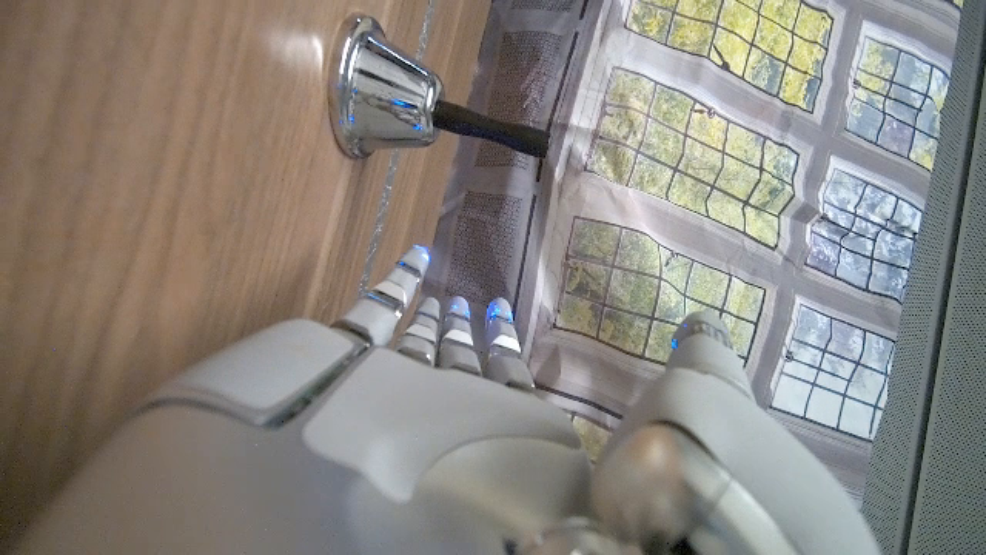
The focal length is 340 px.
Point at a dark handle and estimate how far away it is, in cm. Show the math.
Location: (453, 117)
Edge pixels: (433, 112), (547, 146)
Size in the image = sqrt((547 - 433)^2 + (146 - 112)^2) = 119 px
Physical size ≈ 7.3 cm
Distance from the camera = focal length * physical size / size in the image = 340 * 7.3 / 119 = 20.9 cm
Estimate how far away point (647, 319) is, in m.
0.490
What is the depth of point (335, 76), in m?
0.185
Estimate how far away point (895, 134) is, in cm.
58.8
